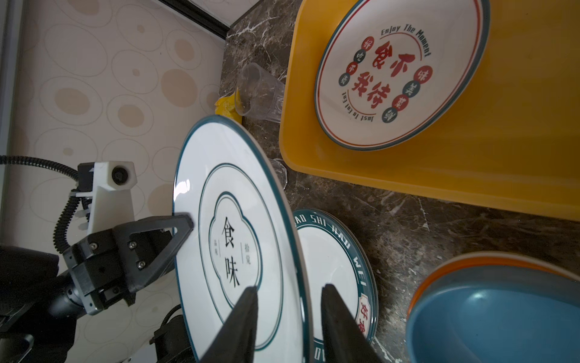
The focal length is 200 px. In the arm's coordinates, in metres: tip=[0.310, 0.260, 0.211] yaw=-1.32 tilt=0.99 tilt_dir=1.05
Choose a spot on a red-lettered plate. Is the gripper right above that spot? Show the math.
Red-lettered plate: at (399, 72)
Going straight down, the gripper lands at: (288, 296)
Error right in the image ≈ 0.003 m
Error up in the image ≈ 0.191 m
Image right, in the arm's axes = (cos(yaw), sin(yaw)) = (cos(-1.32), sin(-1.32)) = (0.248, -0.969)
Image up, in the arm's axes = (-sin(yaw), cos(yaw)) = (0.969, 0.248)
Move = error right × image right + error up × image up = 0.003 × (0.248, -0.969) + 0.191 × (0.969, 0.248) = (0.186, 0.044) m
Goal = tip + move = (0.310, 0.260) + (0.186, 0.044) = (0.496, 0.304) m
Distance to move = √(0.186² + 0.044²) = 0.191 m
Lined up (within 0.02 m)? 0.191 ≥ 0.02, so no
